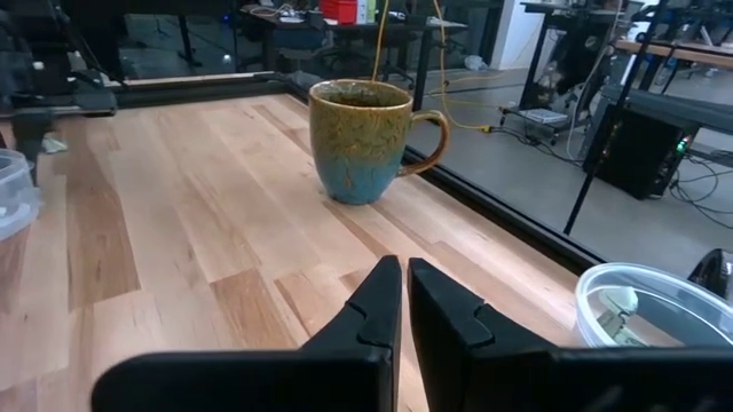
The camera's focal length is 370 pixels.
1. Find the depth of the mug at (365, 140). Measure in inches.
Looks like 13.7 inches.
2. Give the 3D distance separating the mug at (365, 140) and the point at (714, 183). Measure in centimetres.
Just about 331.6 centimetres.
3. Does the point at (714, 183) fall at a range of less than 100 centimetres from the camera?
No
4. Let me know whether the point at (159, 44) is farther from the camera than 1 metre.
Yes
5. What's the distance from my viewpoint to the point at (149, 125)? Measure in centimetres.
Approximately 54.6 centimetres.
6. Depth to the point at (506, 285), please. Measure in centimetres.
31.5 centimetres from the camera.
